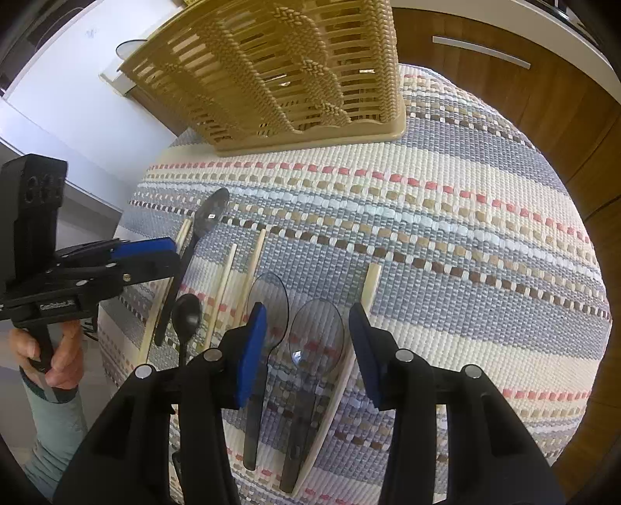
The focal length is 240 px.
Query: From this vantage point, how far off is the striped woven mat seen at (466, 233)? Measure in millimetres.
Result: 128
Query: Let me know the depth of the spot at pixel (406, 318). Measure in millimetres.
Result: 130
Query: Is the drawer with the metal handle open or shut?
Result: The drawer is shut.
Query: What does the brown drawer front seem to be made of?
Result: Wood or wood-effect board
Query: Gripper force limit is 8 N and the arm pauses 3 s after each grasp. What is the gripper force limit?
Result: The gripper force limit is 8 N.
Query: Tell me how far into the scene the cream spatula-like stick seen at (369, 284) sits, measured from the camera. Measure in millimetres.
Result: 142
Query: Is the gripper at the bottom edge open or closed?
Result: It is open.
